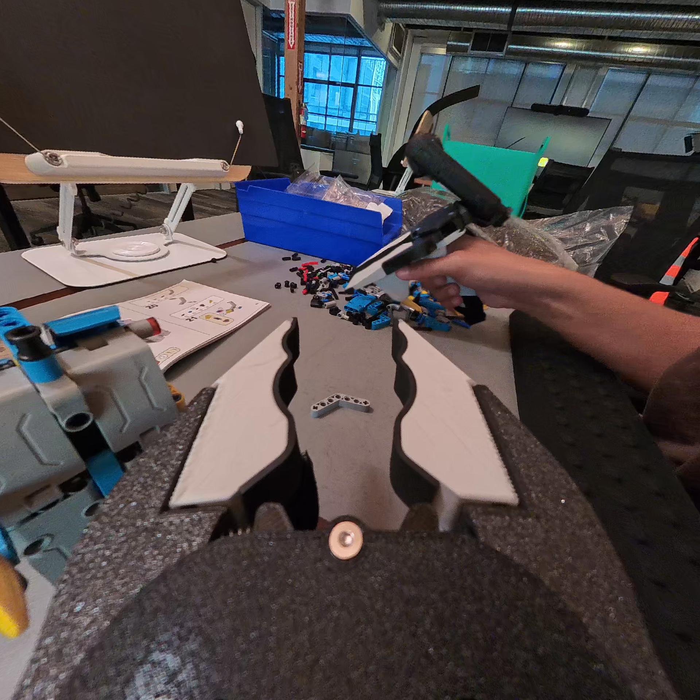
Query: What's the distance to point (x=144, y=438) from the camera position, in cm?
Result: 11.5
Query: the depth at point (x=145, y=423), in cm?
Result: 11.2
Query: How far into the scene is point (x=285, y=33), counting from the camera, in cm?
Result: 341.2
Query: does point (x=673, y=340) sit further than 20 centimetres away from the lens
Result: Yes
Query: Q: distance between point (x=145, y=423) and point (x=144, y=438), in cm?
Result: 0.7
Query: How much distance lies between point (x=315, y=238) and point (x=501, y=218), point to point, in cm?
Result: 32.7
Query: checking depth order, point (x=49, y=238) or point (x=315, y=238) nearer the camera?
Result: point (x=315, y=238)
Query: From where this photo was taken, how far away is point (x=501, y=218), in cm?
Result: 31.3
